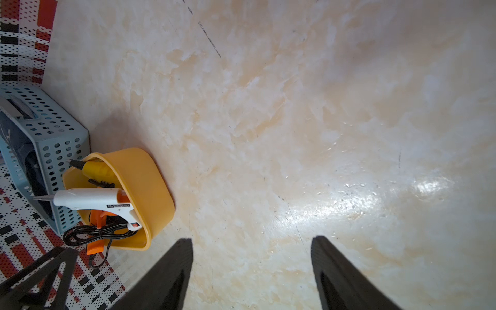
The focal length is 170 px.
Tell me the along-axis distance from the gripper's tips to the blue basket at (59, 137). 243 mm
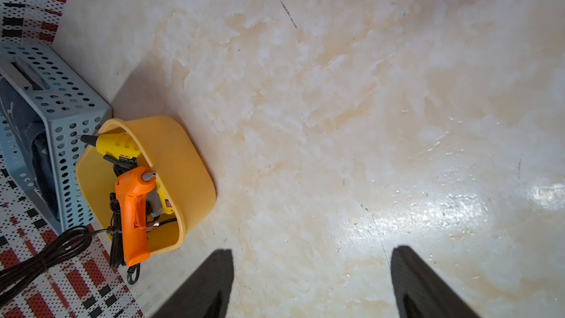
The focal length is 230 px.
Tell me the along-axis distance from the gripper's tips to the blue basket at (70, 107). 261 mm
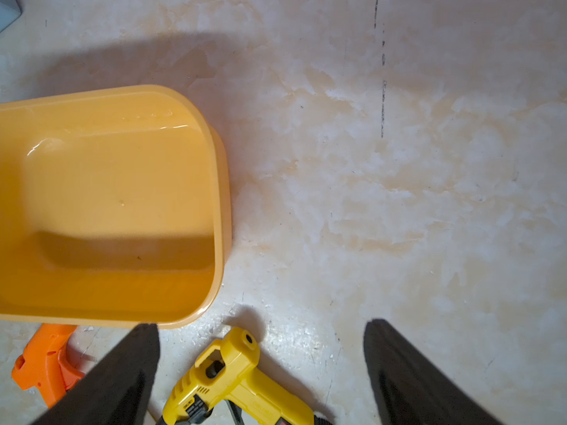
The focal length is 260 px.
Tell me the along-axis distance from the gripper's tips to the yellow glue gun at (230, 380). 77 mm
